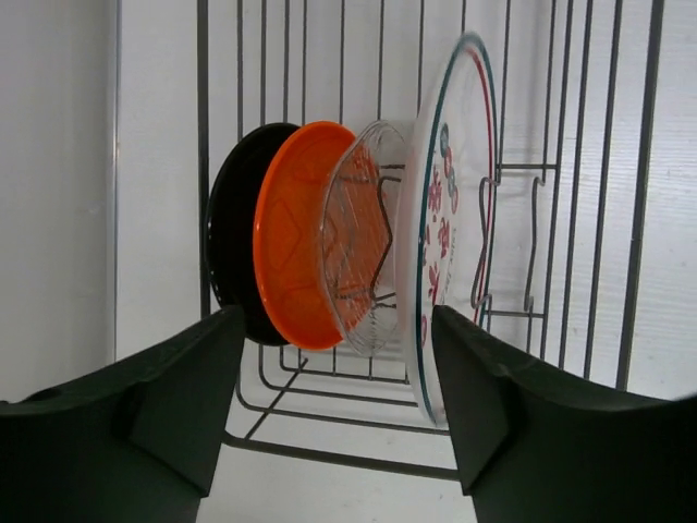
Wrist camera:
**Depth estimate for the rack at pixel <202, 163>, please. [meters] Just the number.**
0.270

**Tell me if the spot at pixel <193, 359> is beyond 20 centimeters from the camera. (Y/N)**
N.

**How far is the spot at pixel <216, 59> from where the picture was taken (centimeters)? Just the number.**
36.9

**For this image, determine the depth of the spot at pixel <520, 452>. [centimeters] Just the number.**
7.9

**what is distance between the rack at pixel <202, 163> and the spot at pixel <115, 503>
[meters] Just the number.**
0.232

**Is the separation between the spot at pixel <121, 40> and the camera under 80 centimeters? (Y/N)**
Y.

